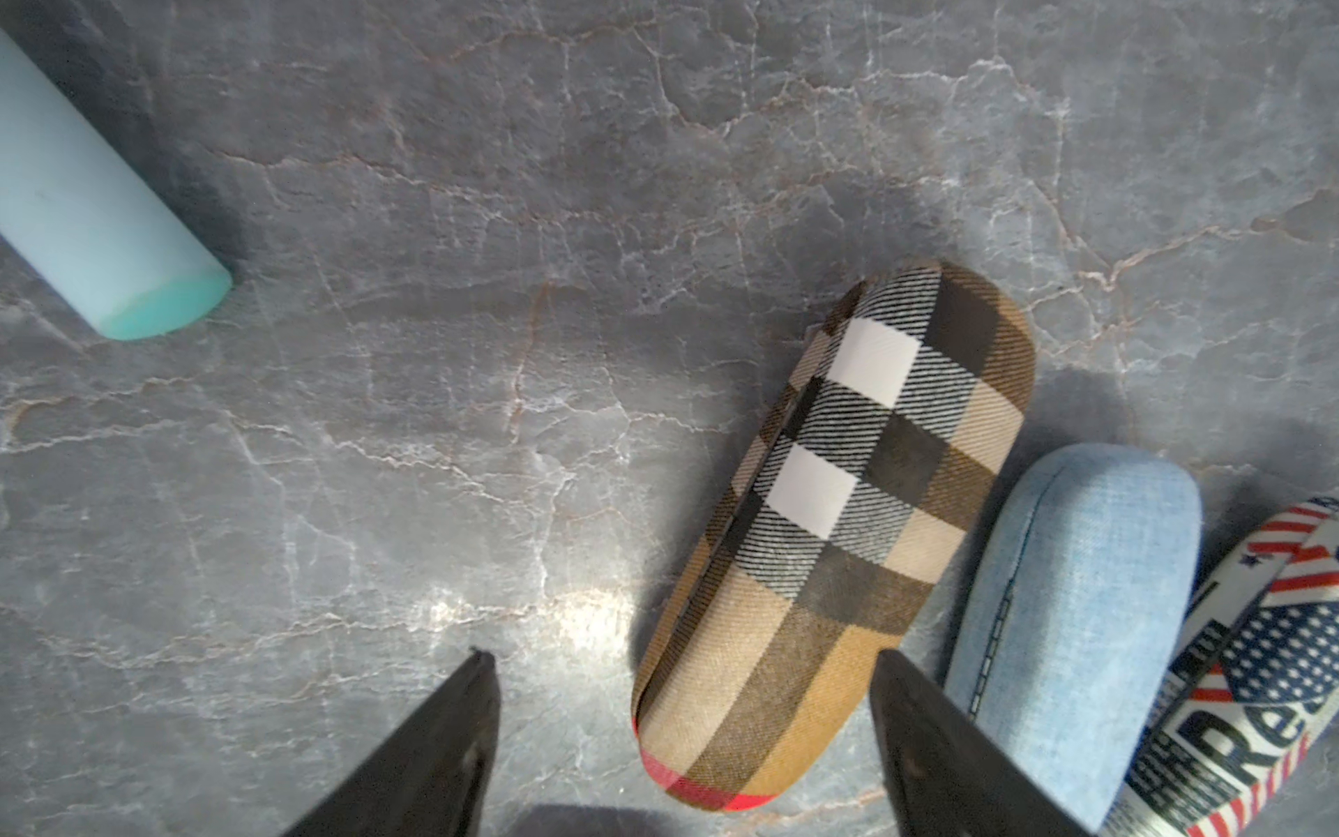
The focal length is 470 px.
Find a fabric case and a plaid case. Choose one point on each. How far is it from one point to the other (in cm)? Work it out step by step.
Fabric case: pixel (1072, 616), depth ≈ 13.5 cm
Plaid case: pixel (856, 522), depth ≈ 11.4 cm
Difference in the image plane ≈ 7.6 cm
Depth difference = 13.5 - 11.4 = 2.1 cm
Straight-line distance = √(difference in the image plane² + depth difference²) = √(7.6² + 2.1²) = 7.9 cm
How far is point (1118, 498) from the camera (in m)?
0.133
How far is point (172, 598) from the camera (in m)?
0.132
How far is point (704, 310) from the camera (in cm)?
13.7
